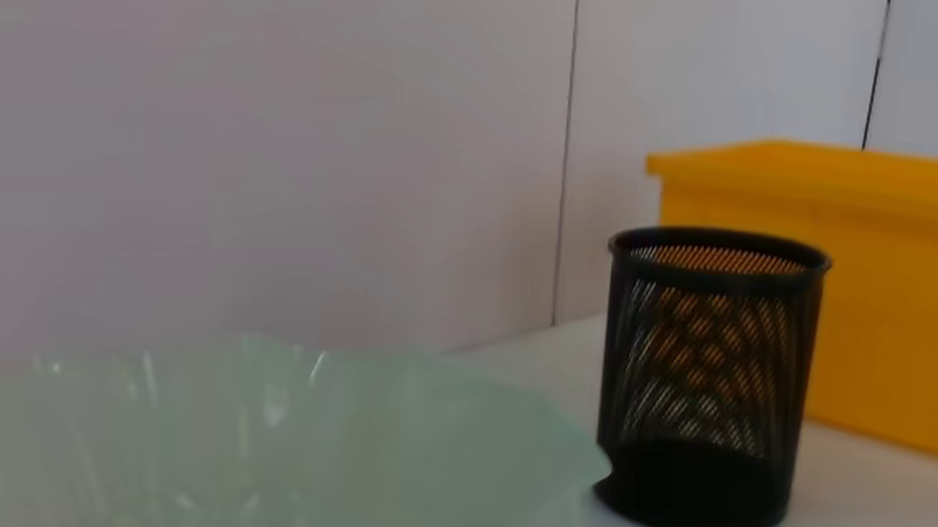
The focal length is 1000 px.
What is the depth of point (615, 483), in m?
0.391
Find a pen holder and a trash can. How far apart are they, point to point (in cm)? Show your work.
Pen holder: at (710, 377), depth ≈ 36.0 cm
Trash can: at (702, 460), depth ≈ 37.0 cm
Gap across the image ≈ 3.0 cm
Depth gap = 37.0 − 36.0 = 1.0 cm
Distance = √(gap across the image² + depth gap²) = √(3.0² + 1.0²) = 3.2 cm
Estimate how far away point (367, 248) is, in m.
0.501
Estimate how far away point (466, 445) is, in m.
0.372
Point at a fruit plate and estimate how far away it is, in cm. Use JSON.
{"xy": [496, 460], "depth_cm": 36.3}
